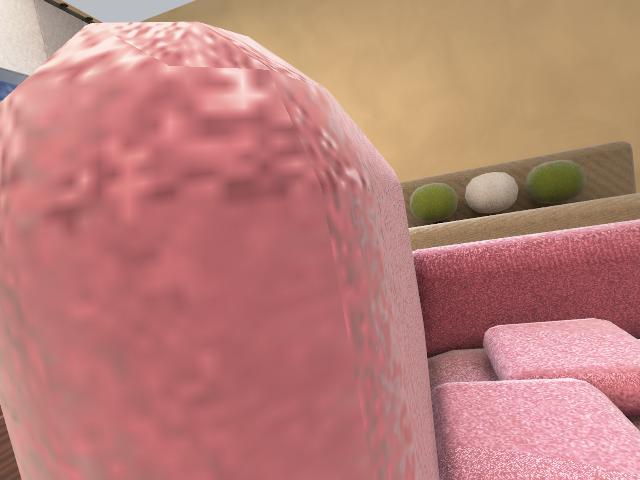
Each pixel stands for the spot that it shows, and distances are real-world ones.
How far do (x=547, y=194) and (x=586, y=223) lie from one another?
601 millimetres

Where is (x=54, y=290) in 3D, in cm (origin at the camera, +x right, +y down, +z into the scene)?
(-7.5, 1.4, 9.8)

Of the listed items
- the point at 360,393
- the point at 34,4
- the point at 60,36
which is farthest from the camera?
the point at 60,36

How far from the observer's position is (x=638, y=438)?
15.83 inches

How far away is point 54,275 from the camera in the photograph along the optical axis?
3.84 inches

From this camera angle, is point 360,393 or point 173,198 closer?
point 173,198

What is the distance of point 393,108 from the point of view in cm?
270.0

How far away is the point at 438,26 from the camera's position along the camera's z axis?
2.545 metres

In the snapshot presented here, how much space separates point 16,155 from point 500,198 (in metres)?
2.283

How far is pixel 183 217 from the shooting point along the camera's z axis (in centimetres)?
9.6

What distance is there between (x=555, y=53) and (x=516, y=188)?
44.36 inches

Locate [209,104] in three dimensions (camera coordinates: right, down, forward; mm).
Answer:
(-34, -42, 107)

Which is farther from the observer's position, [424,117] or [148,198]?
[424,117]

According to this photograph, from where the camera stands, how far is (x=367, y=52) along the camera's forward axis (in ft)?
8.826

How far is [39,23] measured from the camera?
2216mm

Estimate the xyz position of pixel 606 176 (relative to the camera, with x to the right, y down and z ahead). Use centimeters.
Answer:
(179.2, -39.7, 217.2)

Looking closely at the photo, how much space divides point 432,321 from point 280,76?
34.33 inches

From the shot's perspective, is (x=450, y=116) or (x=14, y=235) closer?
(x=14, y=235)

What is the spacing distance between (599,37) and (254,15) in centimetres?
251.8

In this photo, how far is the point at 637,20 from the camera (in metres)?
2.256

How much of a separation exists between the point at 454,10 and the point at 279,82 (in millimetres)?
3034

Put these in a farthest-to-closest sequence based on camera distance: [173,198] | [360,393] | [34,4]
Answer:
[34,4] → [360,393] → [173,198]

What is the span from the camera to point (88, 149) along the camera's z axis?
0.100m
